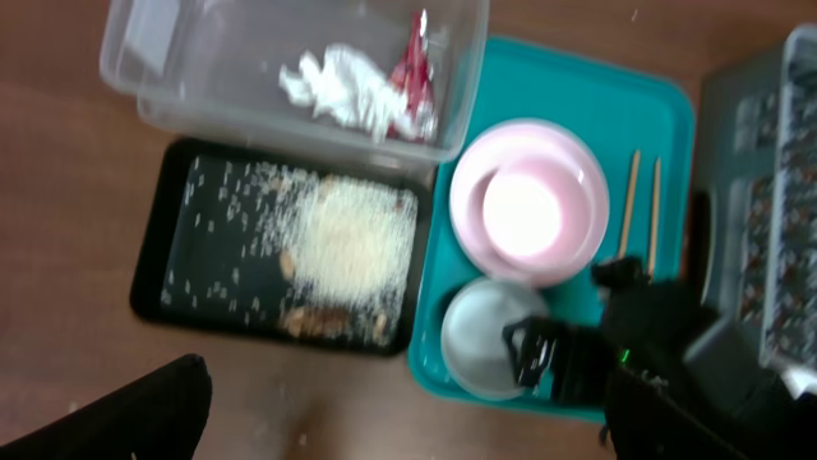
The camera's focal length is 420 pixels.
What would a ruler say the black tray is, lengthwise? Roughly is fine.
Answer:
Roughly 0.28 m.
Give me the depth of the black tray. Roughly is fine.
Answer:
Roughly 0.42 m.
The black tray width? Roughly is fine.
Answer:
Roughly 0.19 m.
